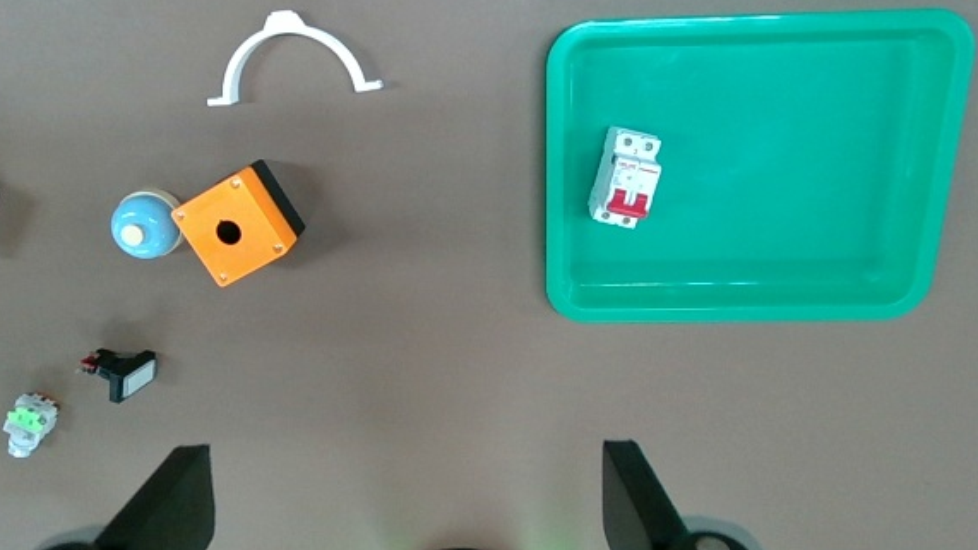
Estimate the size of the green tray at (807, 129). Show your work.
True size ≈ 33.8 cm
Opposite edges: (547, 169), (953, 164)
Size in pixels = √((953 − 547)² + (169 − 164)²) = 406 px
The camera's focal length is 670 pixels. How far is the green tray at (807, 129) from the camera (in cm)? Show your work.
Distance from the camera = focal length × true size / size in pixels = 670 × 33.8 / 406 = 55.8 cm
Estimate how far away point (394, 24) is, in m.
0.562
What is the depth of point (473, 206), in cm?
60.5
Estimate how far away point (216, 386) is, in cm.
67.9
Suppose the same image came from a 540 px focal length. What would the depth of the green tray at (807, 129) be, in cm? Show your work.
Distance from the camera = focal length × true size / size in pixels = 540 × 33.8 / 406 = 45.0 cm
